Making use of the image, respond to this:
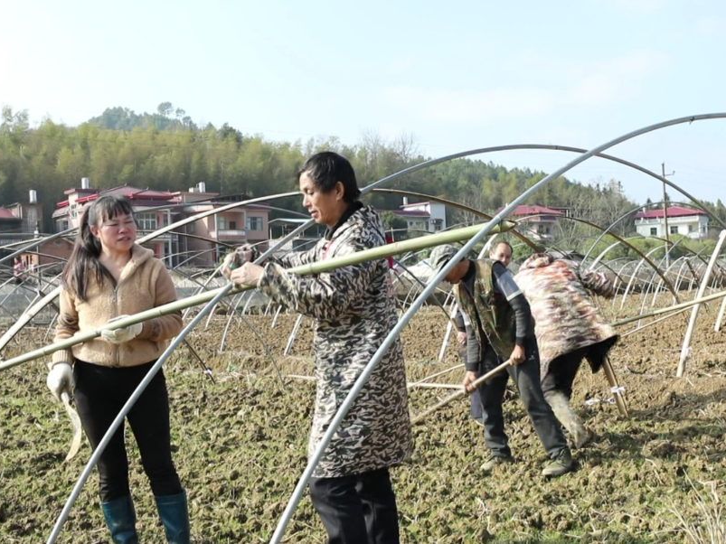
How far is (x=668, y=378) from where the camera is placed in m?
6.55

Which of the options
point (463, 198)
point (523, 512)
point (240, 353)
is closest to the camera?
point (523, 512)

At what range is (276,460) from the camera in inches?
196

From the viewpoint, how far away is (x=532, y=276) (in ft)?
16.4

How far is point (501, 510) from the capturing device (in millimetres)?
3904

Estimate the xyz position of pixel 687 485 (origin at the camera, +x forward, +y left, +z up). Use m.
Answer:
(4.08, -1.63, -1.07)

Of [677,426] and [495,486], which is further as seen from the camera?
[677,426]

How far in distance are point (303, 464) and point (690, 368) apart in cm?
414

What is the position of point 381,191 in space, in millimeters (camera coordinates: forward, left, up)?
(4054, -94, 398)

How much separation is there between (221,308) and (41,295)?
573 centimetres

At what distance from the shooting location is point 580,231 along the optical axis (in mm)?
37476

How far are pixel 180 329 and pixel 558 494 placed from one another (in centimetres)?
209

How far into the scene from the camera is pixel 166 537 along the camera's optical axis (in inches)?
132

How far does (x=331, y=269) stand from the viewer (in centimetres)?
241

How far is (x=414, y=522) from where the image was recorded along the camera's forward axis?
381 cm

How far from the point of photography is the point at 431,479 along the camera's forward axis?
445cm

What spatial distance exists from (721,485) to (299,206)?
31.5 metres

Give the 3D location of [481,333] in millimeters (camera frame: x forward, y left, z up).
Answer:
(4606, -665, -348)

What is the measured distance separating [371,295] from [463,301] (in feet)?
6.17

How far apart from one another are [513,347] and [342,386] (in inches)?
83.5

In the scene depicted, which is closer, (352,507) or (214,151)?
(352,507)

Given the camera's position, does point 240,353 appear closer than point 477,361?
No

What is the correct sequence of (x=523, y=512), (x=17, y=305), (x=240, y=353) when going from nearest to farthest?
(x=523, y=512) < (x=240, y=353) < (x=17, y=305)
